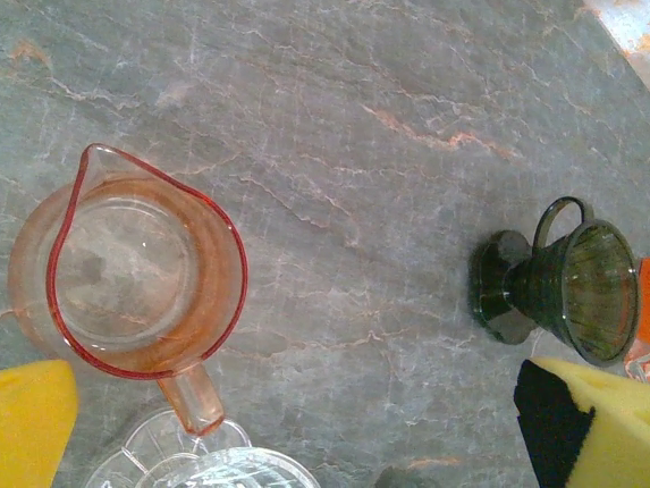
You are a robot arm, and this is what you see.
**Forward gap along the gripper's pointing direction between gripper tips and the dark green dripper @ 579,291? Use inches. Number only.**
9.2

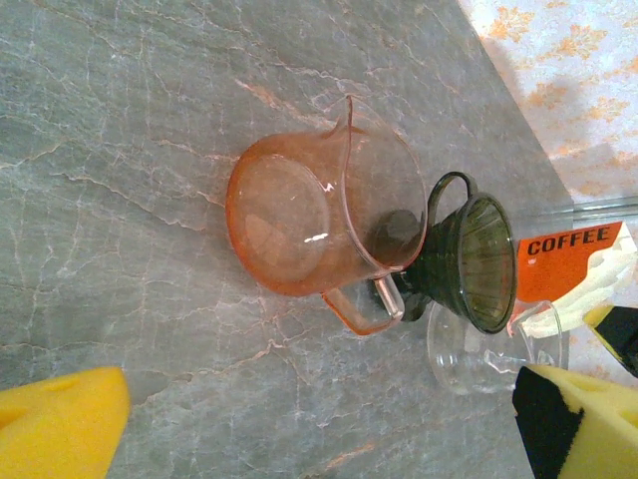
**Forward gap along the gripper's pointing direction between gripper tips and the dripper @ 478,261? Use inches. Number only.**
8.8

